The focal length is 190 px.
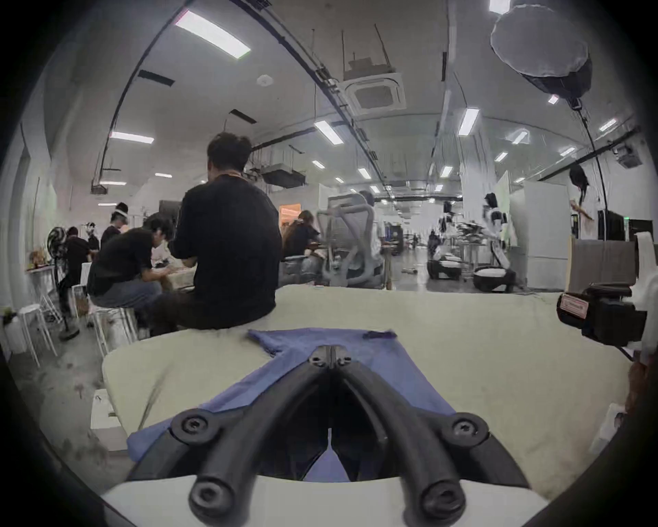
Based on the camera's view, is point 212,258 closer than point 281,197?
Yes

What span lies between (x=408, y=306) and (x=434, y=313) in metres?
0.134

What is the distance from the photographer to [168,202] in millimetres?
4527

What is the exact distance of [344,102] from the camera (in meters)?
3.305

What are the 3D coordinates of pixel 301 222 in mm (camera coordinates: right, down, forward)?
(-294, -431, 1965)

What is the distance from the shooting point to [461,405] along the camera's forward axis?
24.2 cm

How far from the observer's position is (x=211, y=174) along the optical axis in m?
0.679

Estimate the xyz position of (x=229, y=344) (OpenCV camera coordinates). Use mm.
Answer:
(-303, 243, 507)

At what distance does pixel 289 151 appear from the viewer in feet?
22.329

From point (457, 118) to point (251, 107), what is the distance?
20.906 ft

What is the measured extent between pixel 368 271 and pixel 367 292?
31.5 centimetres

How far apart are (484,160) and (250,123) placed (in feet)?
24.925

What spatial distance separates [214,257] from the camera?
598 millimetres

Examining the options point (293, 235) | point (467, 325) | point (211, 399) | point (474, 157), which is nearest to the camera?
point (211, 399)

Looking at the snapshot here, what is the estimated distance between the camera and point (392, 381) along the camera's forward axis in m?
0.349

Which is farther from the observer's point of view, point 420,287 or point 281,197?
point 281,197

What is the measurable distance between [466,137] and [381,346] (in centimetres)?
692.8

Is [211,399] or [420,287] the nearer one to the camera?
[211,399]

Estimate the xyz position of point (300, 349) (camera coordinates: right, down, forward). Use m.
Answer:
(-0.075, 0.218, 0.465)

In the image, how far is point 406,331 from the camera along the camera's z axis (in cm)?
58.2

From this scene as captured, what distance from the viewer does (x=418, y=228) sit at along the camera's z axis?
6.733 metres

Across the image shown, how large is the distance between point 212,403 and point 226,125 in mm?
7538

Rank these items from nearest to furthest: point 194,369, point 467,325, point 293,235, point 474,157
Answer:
point 194,369, point 467,325, point 293,235, point 474,157
